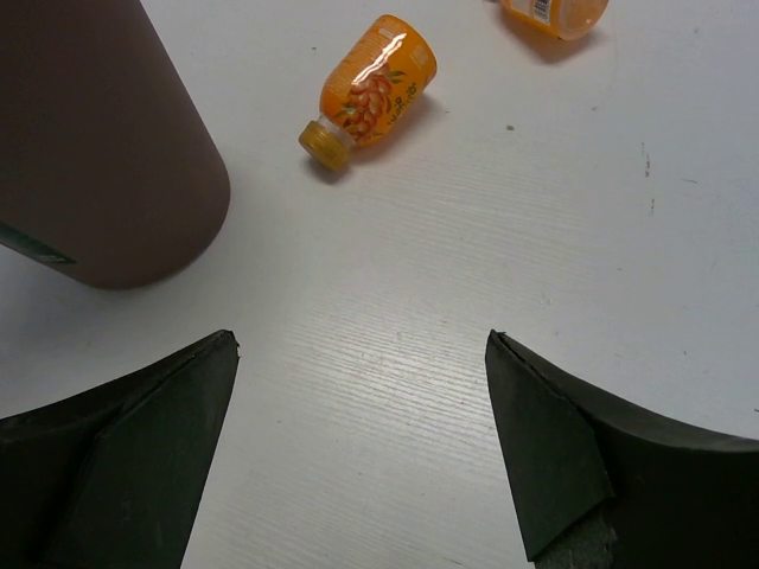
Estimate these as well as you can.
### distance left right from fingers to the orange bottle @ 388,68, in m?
0.011 metres right.

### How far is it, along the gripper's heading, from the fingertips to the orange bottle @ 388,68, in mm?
265 millimetres.

